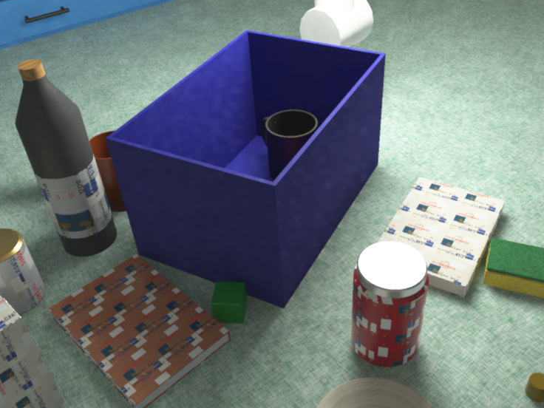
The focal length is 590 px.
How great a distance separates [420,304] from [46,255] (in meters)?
0.599

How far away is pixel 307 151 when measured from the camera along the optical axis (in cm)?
75.0

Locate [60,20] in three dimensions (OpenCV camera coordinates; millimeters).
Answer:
(-583, -507, 1622)

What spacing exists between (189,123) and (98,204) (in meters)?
0.194

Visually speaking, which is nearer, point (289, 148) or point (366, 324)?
point (366, 324)

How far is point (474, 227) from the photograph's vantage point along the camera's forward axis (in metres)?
0.898

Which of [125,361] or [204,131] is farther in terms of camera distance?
[204,131]

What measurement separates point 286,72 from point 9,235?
53.3cm

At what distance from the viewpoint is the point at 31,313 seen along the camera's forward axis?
0.851m

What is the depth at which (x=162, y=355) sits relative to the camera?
75.6 cm

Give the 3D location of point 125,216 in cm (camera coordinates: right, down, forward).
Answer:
(-25.2, 2.1, 100.8)

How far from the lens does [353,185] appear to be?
0.975 meters

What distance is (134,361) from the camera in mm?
752

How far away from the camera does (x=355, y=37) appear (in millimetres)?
1121

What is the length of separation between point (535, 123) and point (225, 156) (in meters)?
0.617

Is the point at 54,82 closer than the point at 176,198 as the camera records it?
No

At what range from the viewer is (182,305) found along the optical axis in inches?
32.28
